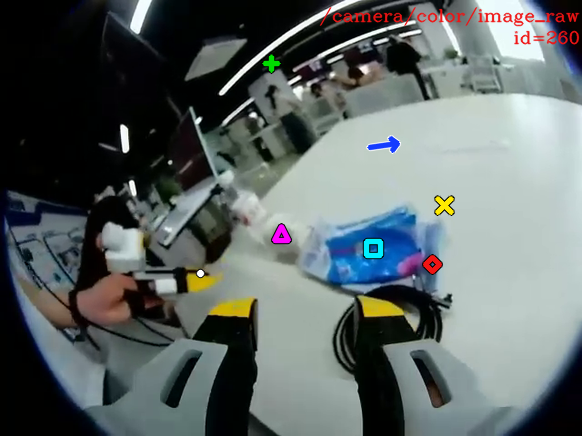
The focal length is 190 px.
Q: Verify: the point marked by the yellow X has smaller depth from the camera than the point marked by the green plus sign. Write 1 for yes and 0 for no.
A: 1
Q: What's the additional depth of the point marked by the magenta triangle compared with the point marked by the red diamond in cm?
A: 15.0 cm
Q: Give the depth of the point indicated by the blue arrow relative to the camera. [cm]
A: 48.9 cm
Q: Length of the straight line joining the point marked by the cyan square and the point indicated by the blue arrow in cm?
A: 39.8 cm
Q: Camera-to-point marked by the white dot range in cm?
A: 26.0 cm
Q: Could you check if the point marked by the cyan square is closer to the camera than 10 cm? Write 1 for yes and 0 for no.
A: 0
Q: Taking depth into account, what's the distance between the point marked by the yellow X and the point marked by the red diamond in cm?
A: 13.6 cm
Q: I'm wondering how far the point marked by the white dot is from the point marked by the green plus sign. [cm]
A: 460.4 cm
